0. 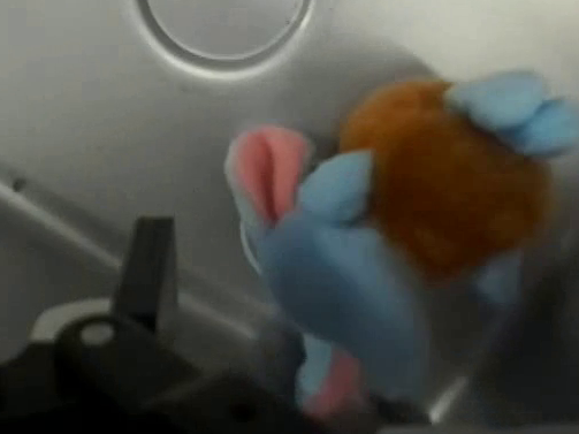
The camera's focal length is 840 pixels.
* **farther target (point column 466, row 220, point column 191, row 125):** Point column 191, row 125
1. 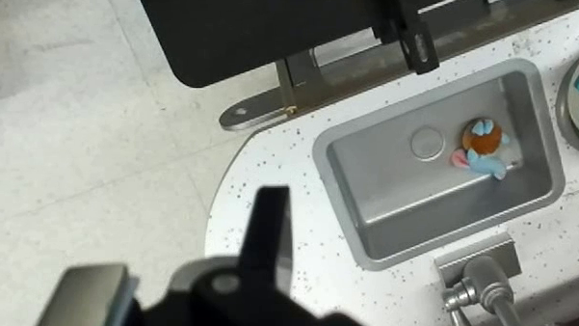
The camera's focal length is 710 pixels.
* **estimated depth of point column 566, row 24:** 70.3 cm
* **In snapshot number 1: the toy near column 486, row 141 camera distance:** 81.0 cm
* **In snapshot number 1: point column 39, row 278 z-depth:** 154.3 cm
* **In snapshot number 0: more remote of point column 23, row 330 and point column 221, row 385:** Point column 23, row 330
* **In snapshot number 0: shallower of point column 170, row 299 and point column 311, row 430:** Point column 311, row 430
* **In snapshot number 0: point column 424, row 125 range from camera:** 17.3 cm
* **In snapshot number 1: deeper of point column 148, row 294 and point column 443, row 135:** Point column 148, row 294
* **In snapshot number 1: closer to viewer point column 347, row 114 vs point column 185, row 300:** Point column 185, row 300
